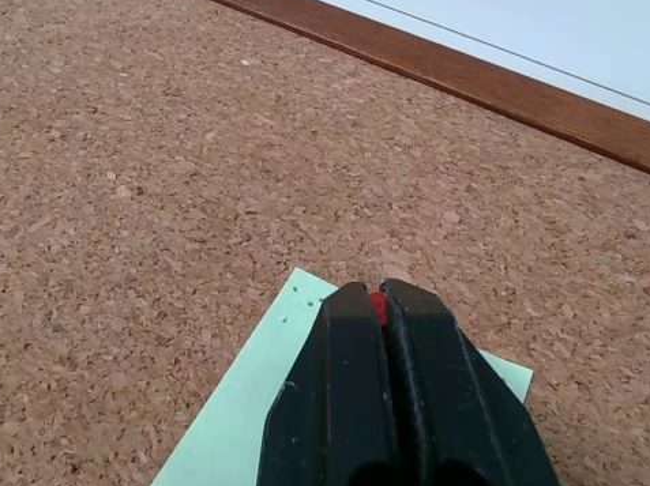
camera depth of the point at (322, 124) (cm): 14
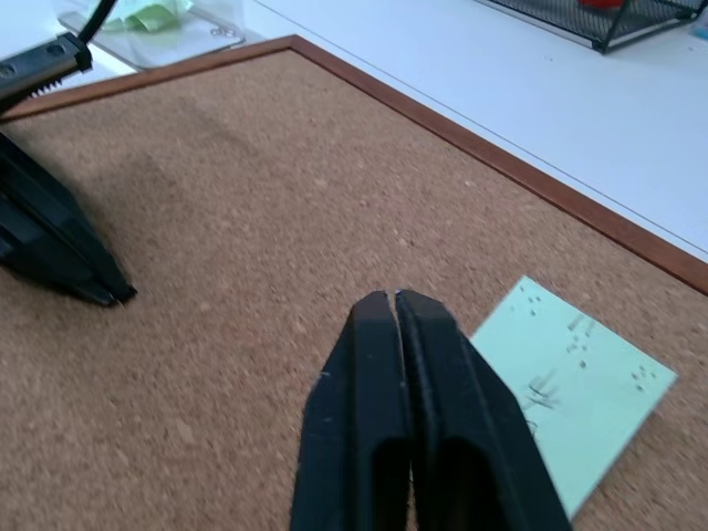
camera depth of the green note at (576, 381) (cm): 13
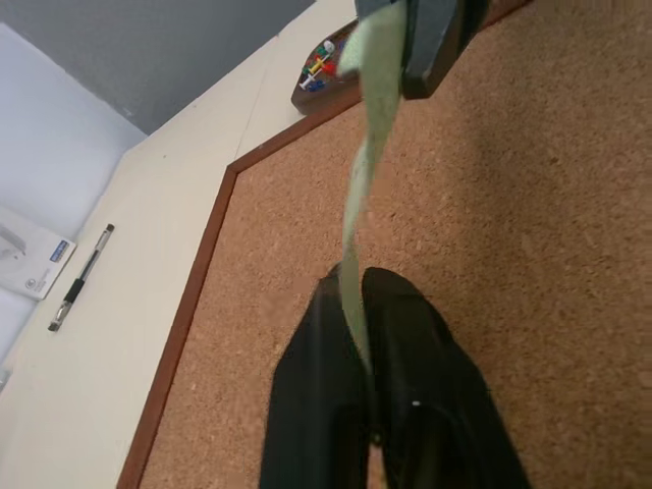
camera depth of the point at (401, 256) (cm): 16
